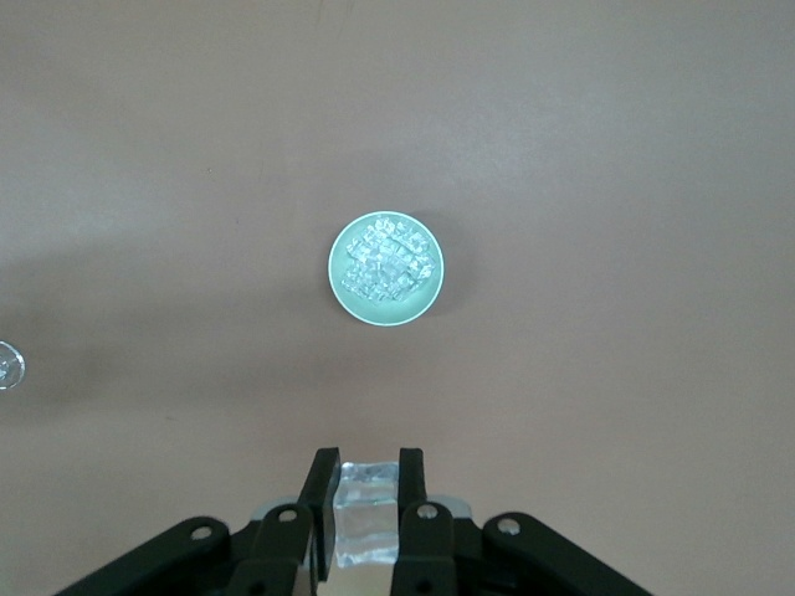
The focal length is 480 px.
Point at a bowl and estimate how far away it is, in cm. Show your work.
Pixel: (388, 313)
Endpoints: (328, 268), (442, 268)
Apparent span = 442 - 328 = 114 px
True span ≈ 13.8 cm
Distance from the camera = focal length · true span / apparent span = 480 · 13.8 / 114 = 58.1 cm
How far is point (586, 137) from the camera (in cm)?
57.8
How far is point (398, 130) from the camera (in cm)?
58.7
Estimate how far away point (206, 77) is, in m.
0.58
